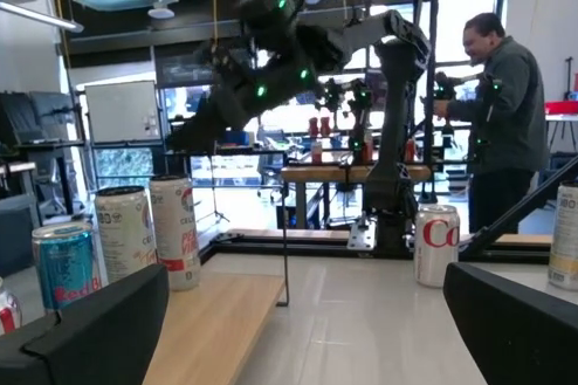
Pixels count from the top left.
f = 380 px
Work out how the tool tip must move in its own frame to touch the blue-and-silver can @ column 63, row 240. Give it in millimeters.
203 mm to the left, 86 mm down, 221 mm forward.
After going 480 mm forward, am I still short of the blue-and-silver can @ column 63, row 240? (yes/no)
No.
